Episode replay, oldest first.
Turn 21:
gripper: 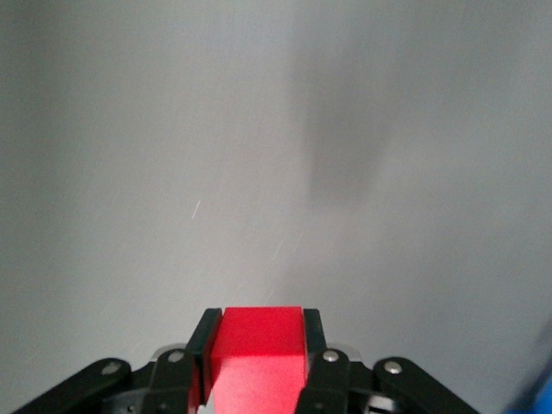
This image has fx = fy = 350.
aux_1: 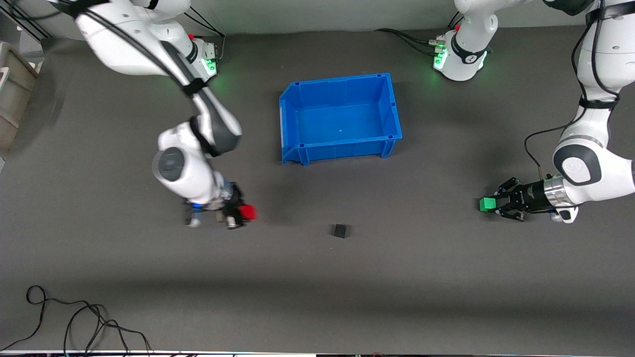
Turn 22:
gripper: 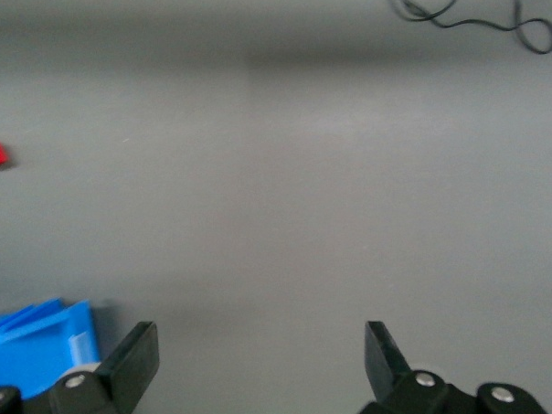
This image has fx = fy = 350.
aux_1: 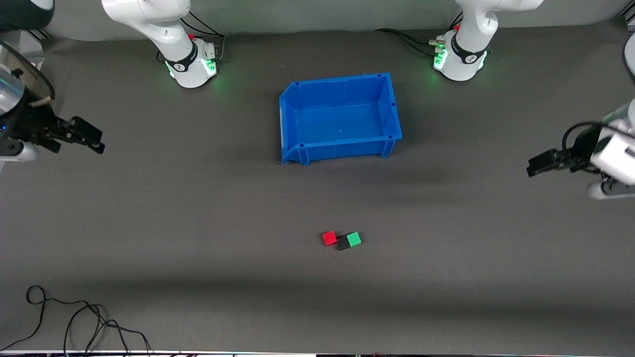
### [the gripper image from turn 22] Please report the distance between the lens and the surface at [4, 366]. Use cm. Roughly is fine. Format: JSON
{"result_cm": 63}

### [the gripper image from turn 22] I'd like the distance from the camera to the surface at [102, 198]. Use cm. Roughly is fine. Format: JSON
{"result_cm": 62}

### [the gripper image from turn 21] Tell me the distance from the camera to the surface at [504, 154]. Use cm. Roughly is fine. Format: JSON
{"result_cm": 24}

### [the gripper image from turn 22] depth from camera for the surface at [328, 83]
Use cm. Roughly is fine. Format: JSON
{"result_cm": 60}

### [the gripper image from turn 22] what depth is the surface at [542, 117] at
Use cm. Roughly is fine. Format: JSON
{"result_cm": 61}

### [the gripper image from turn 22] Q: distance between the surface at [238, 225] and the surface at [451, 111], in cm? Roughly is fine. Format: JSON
{"result_cm": 42}

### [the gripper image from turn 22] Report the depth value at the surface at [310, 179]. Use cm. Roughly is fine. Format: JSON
{"result_cm": 62}

